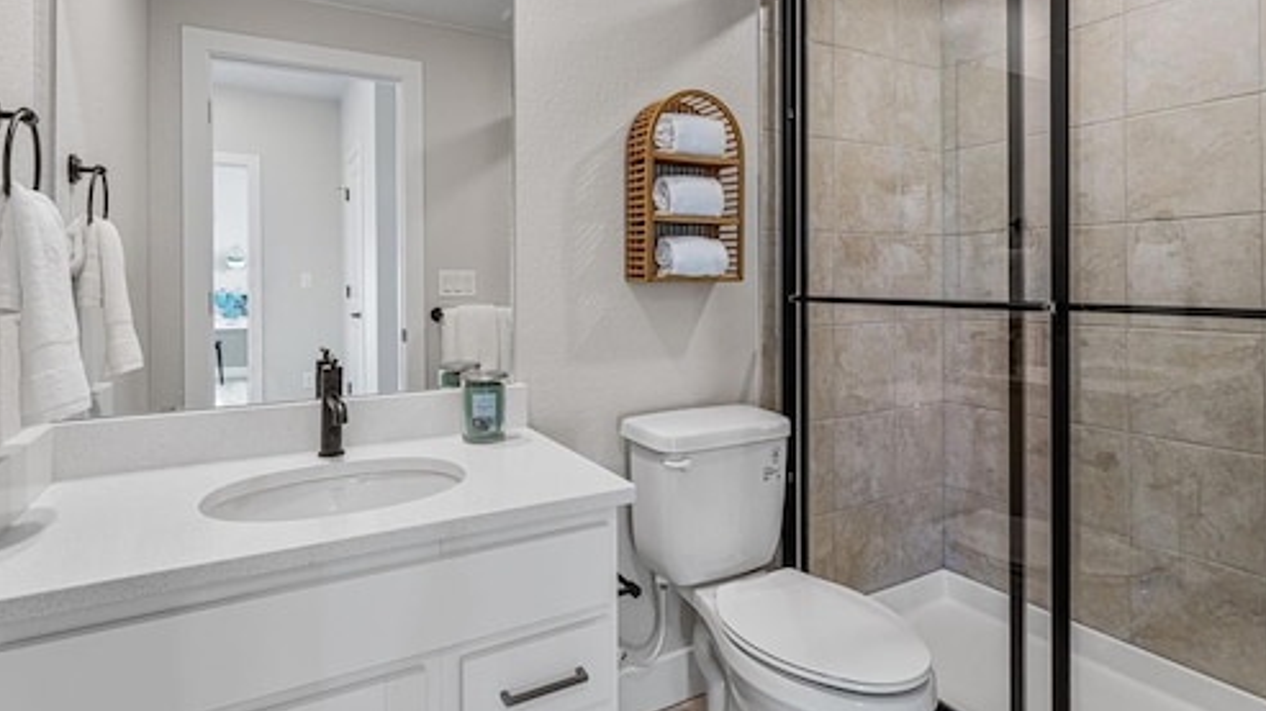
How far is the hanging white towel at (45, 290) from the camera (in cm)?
96.1
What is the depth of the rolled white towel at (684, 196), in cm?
183.8
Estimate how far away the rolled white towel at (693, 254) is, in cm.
183.8
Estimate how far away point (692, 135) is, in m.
1.85
